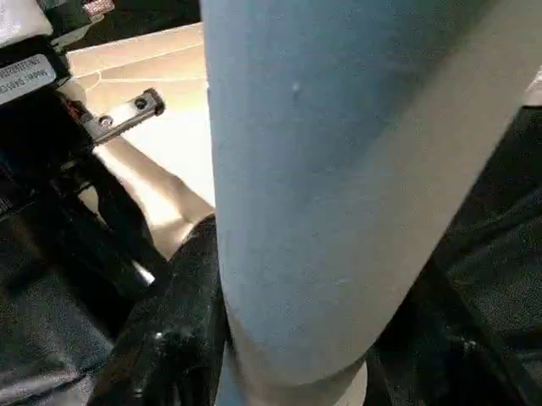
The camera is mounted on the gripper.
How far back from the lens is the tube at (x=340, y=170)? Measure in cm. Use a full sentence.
From where the picture was taken, the tube at (x=340, y=170) is about 4.5 centimeters away.

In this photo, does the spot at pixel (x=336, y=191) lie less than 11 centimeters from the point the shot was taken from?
Yes.

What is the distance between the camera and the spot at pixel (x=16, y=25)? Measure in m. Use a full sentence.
The spot at pixel (x=16, y=25) has a depth from the camera of 0.120 meters.

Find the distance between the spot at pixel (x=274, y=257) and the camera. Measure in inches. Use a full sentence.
From where the picture was taken, the spot at pixel (x=274, y=257) is about 2.2 inches away.

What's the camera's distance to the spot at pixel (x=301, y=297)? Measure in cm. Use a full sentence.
The spot at pixel (x=301, y=297) lies at roughly 6.0 centimeters from the camera.

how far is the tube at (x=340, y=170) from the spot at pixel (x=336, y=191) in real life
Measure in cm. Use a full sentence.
The real-world distance between the spot at pixel (x=336, y=191) and the tube at (x=340, y=170) is approximately 0.3 centimeters.

